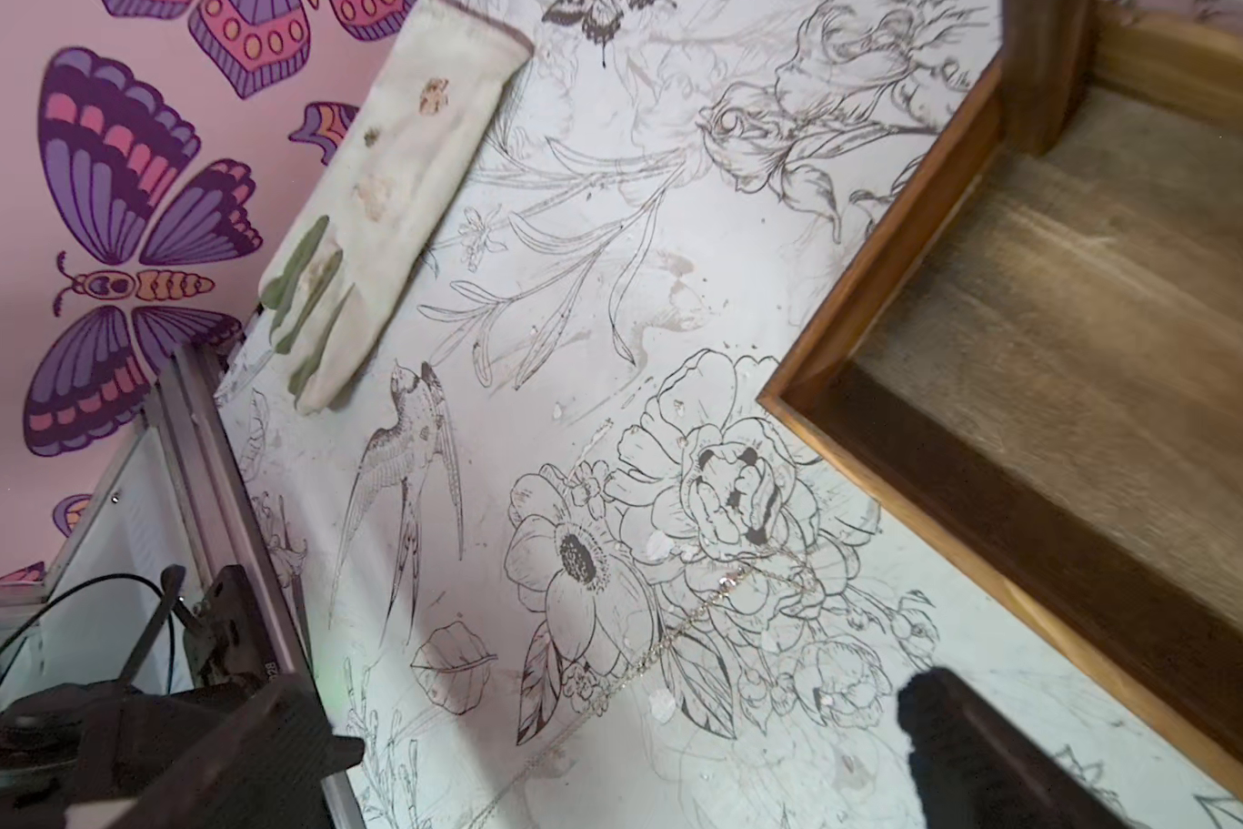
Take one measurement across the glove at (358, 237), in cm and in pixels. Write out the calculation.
True size ~ 24.3 cm
Edge pixels: (288, 364), (482, 18)
Size in the image = sqrt((482 - 288)**2 + (364 - 18)**2) = 397 px
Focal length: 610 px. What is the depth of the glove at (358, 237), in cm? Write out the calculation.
Depth = focal length * true size / size in the image = 610 * 24.3 / 397 = 37.3 cm
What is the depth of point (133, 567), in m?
0.496
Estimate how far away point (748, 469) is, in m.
0.247
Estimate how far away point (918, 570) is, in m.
0.209
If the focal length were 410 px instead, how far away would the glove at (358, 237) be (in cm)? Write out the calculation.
Depth = focal length * true size / size in the image = 410 * 24.3 / 397 = 25.1 cm
